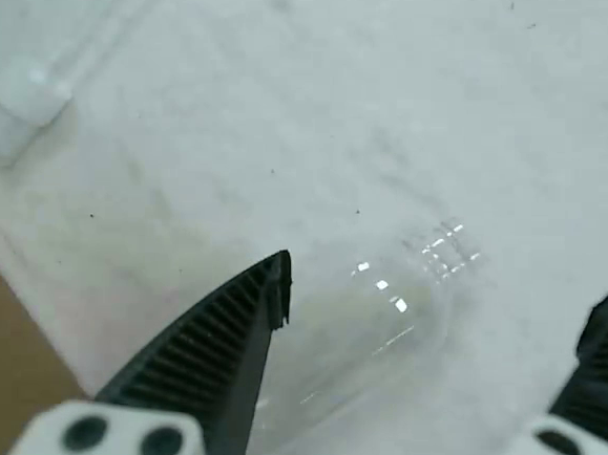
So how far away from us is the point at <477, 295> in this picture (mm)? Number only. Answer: 178
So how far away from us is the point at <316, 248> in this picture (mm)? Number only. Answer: 193
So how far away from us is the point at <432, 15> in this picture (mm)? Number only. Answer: 191
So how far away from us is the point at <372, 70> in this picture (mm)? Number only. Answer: 195
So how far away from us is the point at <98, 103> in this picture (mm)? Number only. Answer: 223
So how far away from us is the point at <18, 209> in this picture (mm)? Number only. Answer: 226
